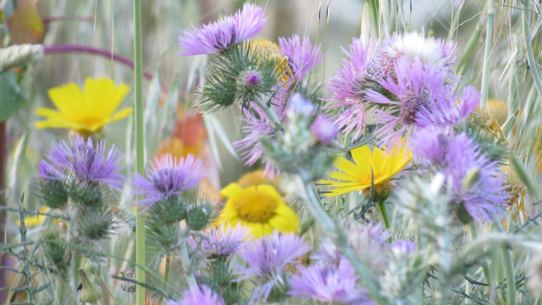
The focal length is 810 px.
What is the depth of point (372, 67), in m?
0.332
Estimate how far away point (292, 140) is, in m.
0.259
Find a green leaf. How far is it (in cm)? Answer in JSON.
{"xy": [3, 99], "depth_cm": 44.7}
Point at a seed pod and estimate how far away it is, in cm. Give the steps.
Pixel: (89, 289)
Endpoints: (79, 268), (96, 304)
Apparent size = √((96 - 79)² + (304 - 268)²) = 40 px
Actual size ≈ 1.6 cm
Distance = focal length × actual size / apparent size = 810 × 1.6 / 40 = 32.4 cm
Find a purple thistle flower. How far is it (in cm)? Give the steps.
Pixel: (415, 100)
Endpoints: (372, 111), (471, 91)
Apparent size = √((471 - 372)² + (111 - 91)²) = 101 px
Actual size ≈ 4.0 cm
Distance = focal length × actual size / apparent size = 810 × 4.0 / 101 = 32.1 cm
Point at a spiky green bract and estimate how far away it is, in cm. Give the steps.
Pixel: (237, 78)
Endpoints: (198, 96), (278, 59)
Apparent size = √((278 - 198)² + (96 - 59)²) = 88 px
Actual size ≈ 3.7 cm
Distance = focal length × actual size / apparent size = 810 × 3.7 / 88 = 34.1 cm
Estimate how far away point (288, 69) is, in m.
0.359
